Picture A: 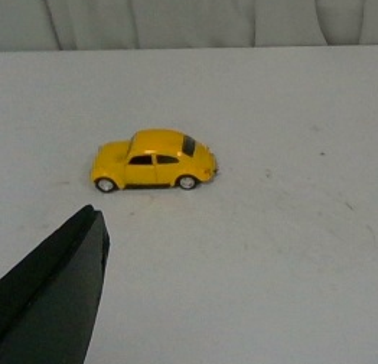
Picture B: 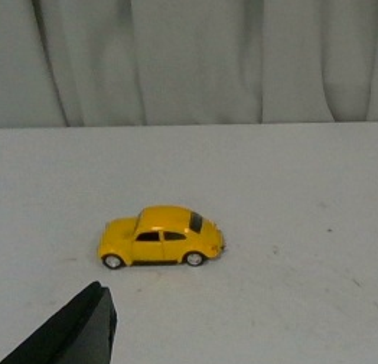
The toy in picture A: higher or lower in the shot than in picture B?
higher
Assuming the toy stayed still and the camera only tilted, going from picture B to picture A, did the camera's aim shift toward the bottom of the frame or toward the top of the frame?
toward the bottom of the frame
